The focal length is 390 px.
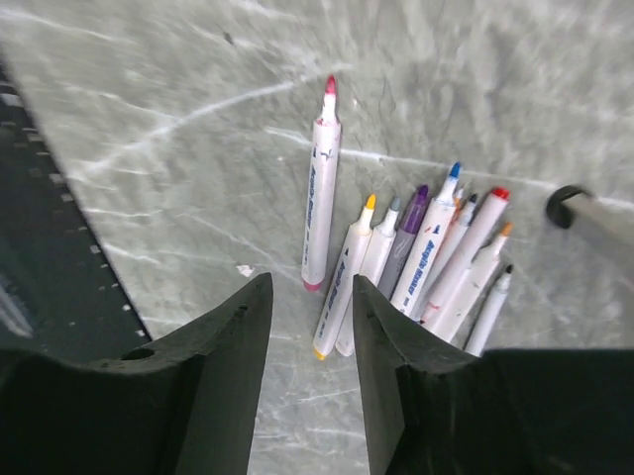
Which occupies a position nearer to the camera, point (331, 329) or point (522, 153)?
point (522, 153)

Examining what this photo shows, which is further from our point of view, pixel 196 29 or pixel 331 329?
pixel 331 329

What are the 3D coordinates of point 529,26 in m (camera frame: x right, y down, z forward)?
(0.089, -0.091, 0.167)

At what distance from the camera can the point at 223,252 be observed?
216 mm

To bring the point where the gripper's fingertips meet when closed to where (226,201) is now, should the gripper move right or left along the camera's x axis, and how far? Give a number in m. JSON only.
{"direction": "left", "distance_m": 0.045}

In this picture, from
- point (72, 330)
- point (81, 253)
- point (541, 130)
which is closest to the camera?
point (541, 130)

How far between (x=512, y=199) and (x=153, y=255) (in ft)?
0.650

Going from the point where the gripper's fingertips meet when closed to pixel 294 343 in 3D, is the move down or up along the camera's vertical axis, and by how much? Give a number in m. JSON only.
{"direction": "down", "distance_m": 0.052}

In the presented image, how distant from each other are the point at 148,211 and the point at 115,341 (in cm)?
9.8

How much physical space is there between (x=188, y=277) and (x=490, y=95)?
185mm

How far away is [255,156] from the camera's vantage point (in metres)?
0.191

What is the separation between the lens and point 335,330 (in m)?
0.231

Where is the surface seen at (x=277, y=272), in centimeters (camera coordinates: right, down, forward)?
(-2.7, 2.1, 22.4)

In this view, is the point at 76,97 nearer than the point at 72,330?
Yes

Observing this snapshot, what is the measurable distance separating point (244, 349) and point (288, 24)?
5.29 inches

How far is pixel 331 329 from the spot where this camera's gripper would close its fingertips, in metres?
0.089

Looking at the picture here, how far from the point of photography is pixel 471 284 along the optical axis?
0.222 m

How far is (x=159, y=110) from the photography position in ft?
0.586

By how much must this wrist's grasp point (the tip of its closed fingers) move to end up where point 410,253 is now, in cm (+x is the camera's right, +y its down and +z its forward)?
(5.1, -0.9, 5.6)

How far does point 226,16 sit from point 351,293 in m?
0.148

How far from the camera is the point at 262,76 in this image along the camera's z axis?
17.3 centimetres

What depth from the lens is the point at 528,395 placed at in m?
0.032

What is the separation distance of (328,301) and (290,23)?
0.476ft

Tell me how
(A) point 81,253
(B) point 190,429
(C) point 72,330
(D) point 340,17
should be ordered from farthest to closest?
1. (C) point 72,330
2. (A) point 81,253
3. (D) point 340,17
4. (B) point 190,429

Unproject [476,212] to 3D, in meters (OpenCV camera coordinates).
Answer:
(0.082, -0.012, 0.209)

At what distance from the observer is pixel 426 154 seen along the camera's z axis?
0.193m

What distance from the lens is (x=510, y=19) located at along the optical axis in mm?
165
